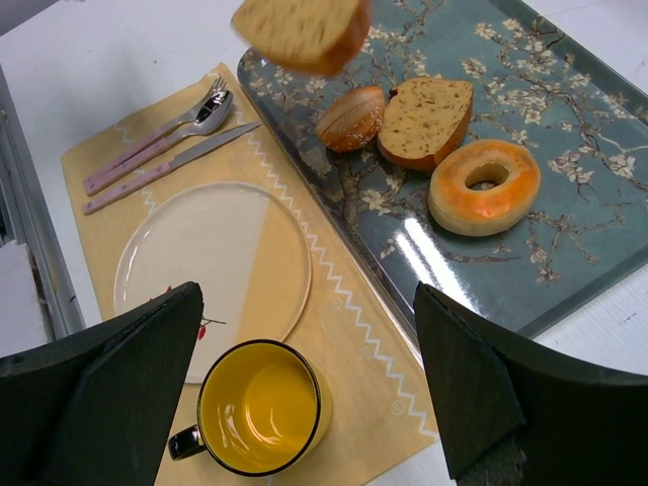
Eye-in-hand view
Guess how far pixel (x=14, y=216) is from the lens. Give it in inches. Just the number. 19.3
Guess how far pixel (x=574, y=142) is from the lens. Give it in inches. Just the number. 14.9
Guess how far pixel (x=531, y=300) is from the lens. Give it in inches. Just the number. 13.3
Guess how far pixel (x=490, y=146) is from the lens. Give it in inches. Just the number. 13.8
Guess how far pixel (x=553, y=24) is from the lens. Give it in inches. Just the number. 16.8
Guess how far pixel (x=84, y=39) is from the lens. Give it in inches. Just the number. 23.2
